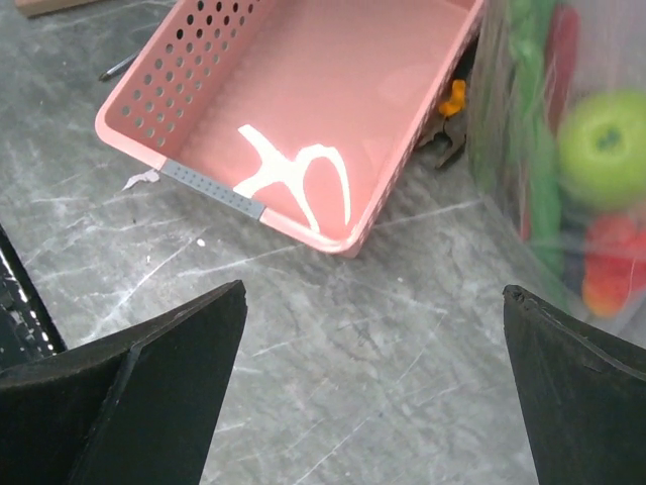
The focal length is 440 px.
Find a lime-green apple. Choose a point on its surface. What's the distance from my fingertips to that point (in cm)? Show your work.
Where the fingertips would meet: pixel (370, 295), depth ≈ 14.9 cm
Lime-green apple: pixel (621, 128), depth ≈ 25.9 cm
Ahead = object depth - fingertip depth = 25.9 - 14.9 = 11.0 cm
Right of the fingertips ≈ 14.5 cm
Down from the fingertips ≈ -8.5 cm
Total distance = √(ahead² + right² + down²) = √(11.0² + 14.5² + (-8.5)²) = 20.1 cm
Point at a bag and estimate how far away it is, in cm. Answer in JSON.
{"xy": [639, 95], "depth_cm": 26.4}
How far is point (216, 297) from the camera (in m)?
0.127
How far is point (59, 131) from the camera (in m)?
0.400
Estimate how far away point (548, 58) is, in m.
0.268
